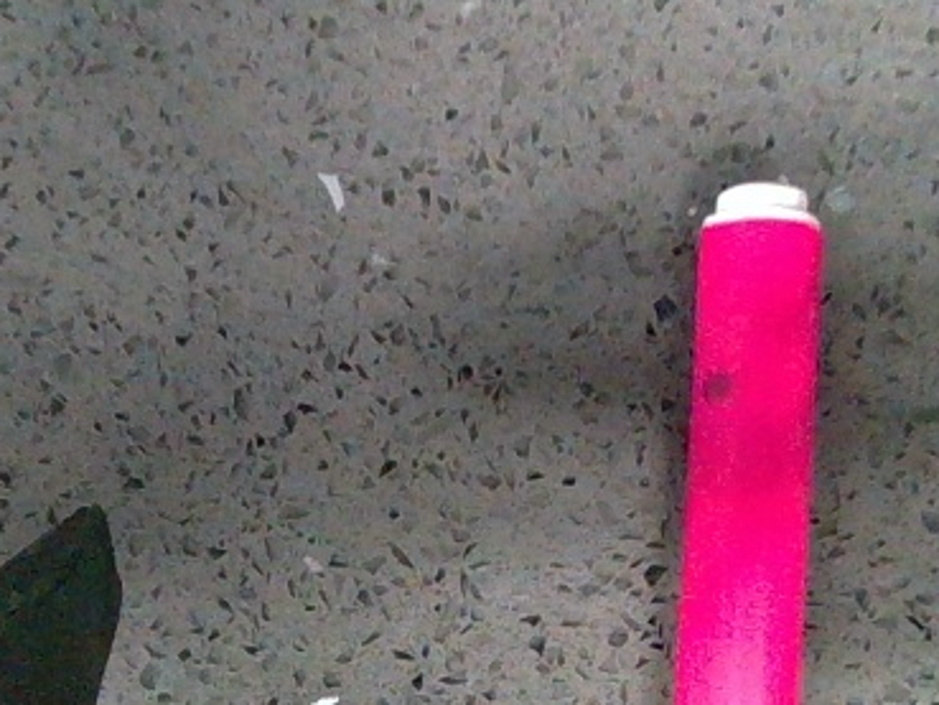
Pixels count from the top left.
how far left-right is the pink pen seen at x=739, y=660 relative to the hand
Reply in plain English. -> Compared with the fingertips, the pink pen sits off to the side by 28 millimetres to the right.
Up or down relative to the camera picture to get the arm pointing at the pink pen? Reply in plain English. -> In the camera picture, the jaws need to travel toward the pink pen by going down.
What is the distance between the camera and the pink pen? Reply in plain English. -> The camera is separated from the pink pen by 116 millimetres.
